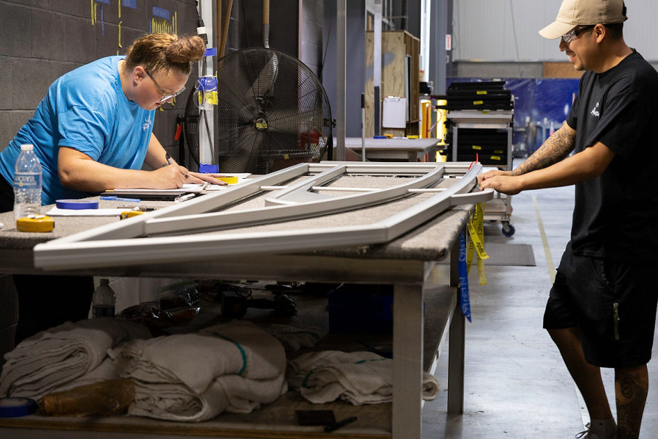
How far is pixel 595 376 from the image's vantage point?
2.77m

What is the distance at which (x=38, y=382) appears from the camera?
187 cm

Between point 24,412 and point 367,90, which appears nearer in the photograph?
point 24,412

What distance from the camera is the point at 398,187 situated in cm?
240

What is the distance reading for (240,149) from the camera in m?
4.11

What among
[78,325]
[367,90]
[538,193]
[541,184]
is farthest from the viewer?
[538,193]

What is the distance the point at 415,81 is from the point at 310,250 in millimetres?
9891

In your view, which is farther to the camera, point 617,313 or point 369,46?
point 369,46

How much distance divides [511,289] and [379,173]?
2.68 metres

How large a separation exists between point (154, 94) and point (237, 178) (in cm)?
46

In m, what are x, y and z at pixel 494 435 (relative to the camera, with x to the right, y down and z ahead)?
(0.64, 0.83, 3.13)

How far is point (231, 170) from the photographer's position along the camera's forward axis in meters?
4.16

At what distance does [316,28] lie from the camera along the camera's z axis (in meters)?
8.47

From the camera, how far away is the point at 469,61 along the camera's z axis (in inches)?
782

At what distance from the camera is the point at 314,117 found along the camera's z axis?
4.18 meters

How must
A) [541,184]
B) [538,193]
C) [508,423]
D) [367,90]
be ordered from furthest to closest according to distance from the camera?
1. [538,193]
2. [367,90]
3. [508,423]
4. [541,184]

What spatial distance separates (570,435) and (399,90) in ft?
24.1

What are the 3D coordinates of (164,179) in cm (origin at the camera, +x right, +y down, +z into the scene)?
(-53, -13, 260)

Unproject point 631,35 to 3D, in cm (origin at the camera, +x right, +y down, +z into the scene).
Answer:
(724, -440, 1905)

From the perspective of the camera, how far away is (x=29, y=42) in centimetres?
314

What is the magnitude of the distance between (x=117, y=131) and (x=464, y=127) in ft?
20.0

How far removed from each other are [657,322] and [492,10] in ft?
52.5

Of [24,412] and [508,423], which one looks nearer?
[24,412]
